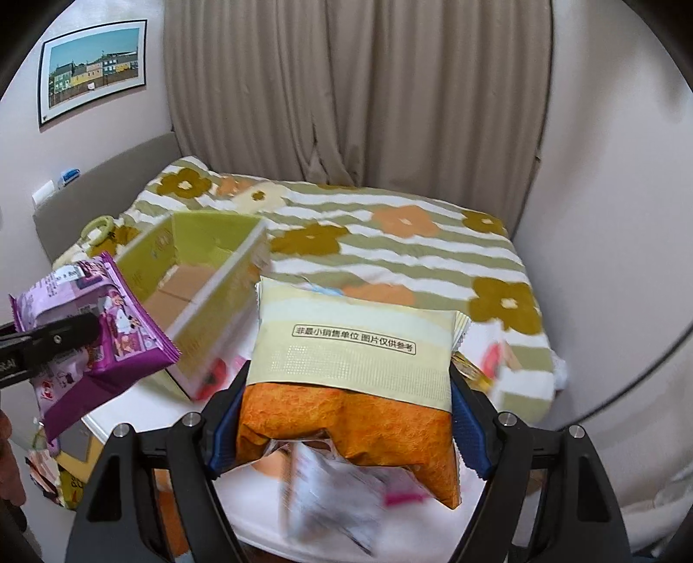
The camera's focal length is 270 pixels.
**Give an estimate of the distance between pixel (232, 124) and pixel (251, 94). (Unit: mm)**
222 mm

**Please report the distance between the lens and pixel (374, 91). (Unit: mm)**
1031 mm

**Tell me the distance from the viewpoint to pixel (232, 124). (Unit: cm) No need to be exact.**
122 cm

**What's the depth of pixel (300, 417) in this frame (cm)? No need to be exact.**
8 cm

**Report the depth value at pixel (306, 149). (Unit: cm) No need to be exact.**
124 cm

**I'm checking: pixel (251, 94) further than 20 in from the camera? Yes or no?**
yes

